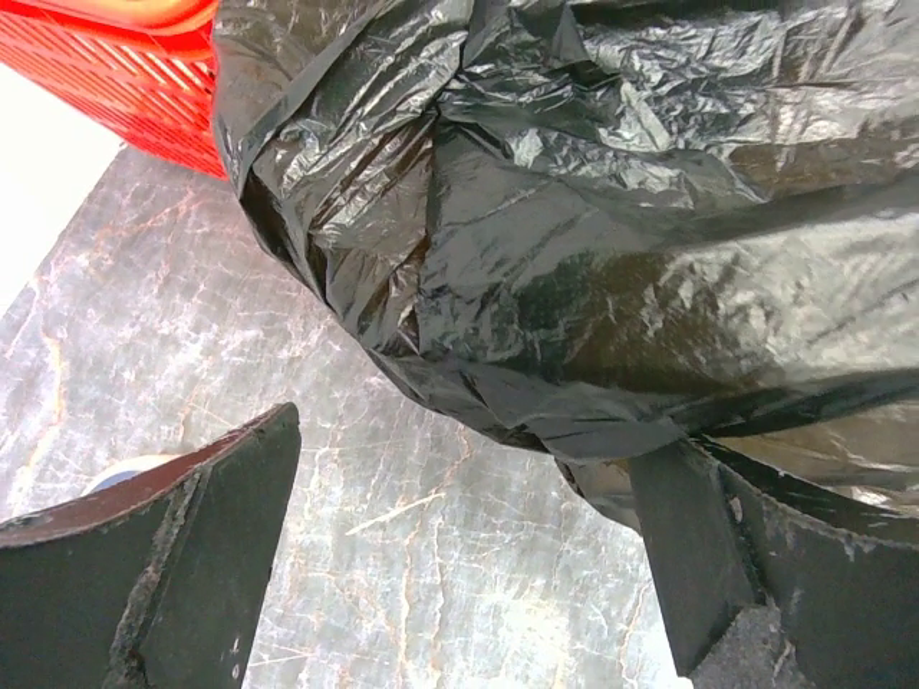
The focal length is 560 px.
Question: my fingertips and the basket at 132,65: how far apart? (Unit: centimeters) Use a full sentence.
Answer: Measured from the fingertips, the basket at 132,65 is 20.9 cm away.

